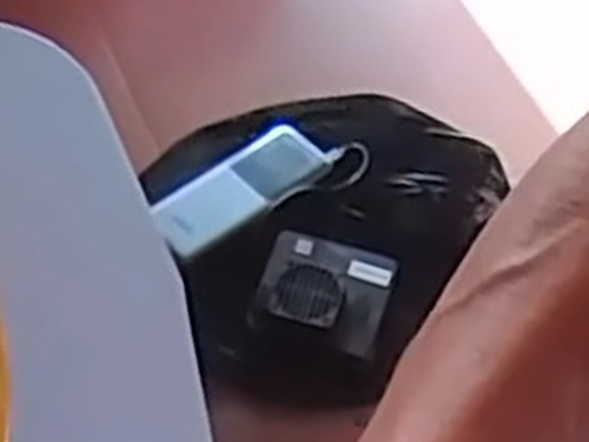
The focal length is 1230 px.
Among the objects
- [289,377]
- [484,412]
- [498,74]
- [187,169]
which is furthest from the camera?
[498,74]

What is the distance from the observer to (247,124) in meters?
0.898

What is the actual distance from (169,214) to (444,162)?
7.13 inches

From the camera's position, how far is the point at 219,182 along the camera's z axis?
2.631 ft

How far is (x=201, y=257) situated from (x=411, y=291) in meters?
0.134

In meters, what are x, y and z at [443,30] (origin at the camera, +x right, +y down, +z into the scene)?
(0.184, -0.236, 1.525)

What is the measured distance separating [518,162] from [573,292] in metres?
1.331

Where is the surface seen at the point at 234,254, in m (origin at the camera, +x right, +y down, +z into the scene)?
(-0.039, 0.021, 0.787)

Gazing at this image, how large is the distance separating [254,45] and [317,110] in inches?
31.20

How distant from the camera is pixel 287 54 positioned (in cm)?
163.0

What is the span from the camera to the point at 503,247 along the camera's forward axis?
0.952 feet

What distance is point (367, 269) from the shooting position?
2.540ft

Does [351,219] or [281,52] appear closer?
[351,219]

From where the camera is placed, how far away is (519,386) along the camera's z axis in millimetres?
271

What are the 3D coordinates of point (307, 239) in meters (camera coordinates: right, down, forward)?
(0.008, 0.012, 0.785)

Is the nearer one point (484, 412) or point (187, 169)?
point (484, 412)

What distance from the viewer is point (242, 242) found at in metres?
0.789

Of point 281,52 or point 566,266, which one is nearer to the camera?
point 566,266

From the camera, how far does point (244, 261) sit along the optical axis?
78.8 centimetres

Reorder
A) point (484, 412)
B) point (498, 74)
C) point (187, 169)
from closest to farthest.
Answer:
point (484, 412) < point (187, 169) < point (498, 74)

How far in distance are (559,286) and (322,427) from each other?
0.487 meters

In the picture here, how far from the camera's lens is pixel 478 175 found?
2.659ft

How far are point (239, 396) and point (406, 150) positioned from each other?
19.7 cm
